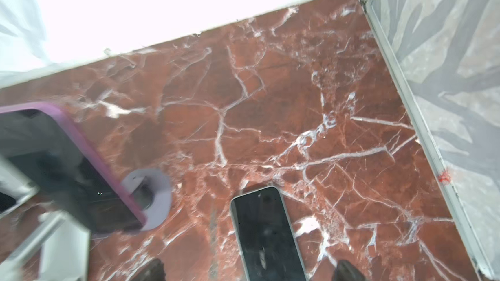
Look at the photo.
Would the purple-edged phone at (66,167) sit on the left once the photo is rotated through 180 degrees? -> No
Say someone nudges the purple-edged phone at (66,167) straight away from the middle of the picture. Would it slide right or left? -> Left
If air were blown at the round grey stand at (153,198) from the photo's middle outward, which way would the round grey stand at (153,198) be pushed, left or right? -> Left
